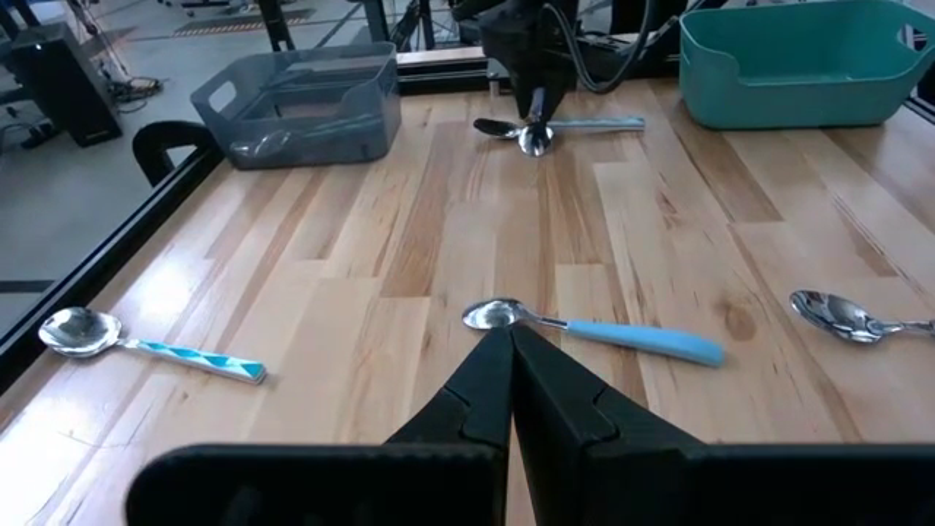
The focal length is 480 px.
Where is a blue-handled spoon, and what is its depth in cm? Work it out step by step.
Pixel: (501, 311)
Edges: (466, 309), (722, 349)
Size in pixels = √((722 - 466)² + (349 - 309)²) = 259 px
True size ≈ 15.6 cm
Depth = focal length · true size / size in pixels = 480 · 15.6 / 259 = 28.9 cm
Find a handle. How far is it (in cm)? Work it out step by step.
Pixel: (677, 344)
Edges: (571, 320), (722, 354)
Size in pixels = √((722 - 571)² + (354 - 320)²) = 155 px
True size ≈ 8.7 cm
Depth = focal length · true size / size in pixels = 480 · 8.7 / 155 = 26.9 cm
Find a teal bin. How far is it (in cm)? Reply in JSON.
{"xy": [810, 65], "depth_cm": 51.8}
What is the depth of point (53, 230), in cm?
222.3
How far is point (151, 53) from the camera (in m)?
4.14
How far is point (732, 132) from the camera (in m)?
0.47
